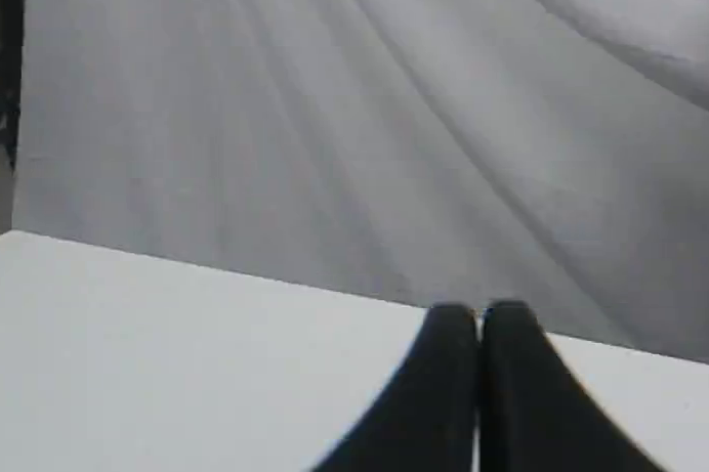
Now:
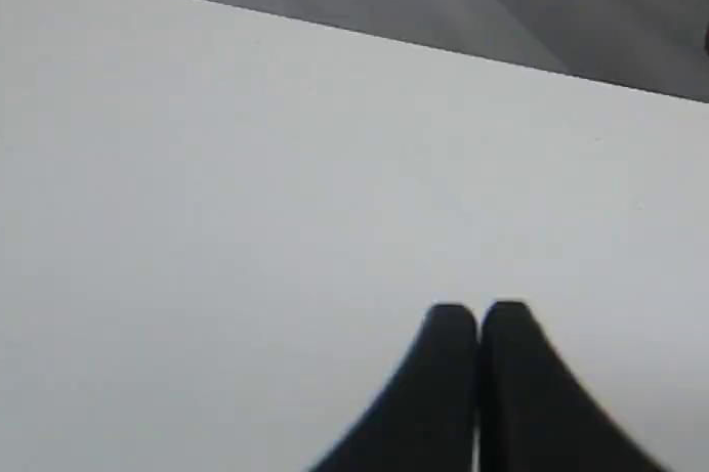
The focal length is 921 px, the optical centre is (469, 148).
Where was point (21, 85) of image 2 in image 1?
[126, 376]
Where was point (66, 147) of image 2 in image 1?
[165, 441]
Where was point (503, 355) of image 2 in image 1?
on the gripper
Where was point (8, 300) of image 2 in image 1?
out of view
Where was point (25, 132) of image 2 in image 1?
[128, 426]
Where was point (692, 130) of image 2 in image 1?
out of view
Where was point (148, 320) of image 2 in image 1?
out of view
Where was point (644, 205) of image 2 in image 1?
out of view
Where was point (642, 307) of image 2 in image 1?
out of view
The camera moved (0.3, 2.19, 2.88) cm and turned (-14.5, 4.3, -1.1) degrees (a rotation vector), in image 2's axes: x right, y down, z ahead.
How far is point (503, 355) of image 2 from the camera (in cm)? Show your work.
Match in image 1: it moves with the camera, so can't triangulate
Estimated depth ≈ 10.0 cm
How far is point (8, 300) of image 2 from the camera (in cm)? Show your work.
Match in image 1: out of view, so can't triangulate
Estimated depth ≈ 32.2 cm
